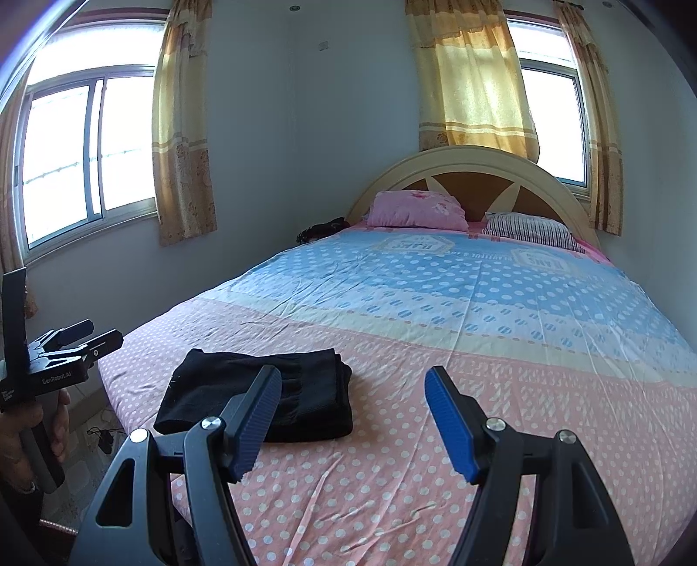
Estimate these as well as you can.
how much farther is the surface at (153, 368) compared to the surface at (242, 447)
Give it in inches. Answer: 14.2 inches, approximately.
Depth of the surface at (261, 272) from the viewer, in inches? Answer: It's roughly 36.2 inches from the lens.
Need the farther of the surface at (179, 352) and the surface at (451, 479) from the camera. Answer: My answer is the surface at (179, 352).
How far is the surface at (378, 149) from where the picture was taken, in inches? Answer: Around 70.7 inches.
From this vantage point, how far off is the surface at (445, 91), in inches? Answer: It's about 53.1 inches away.
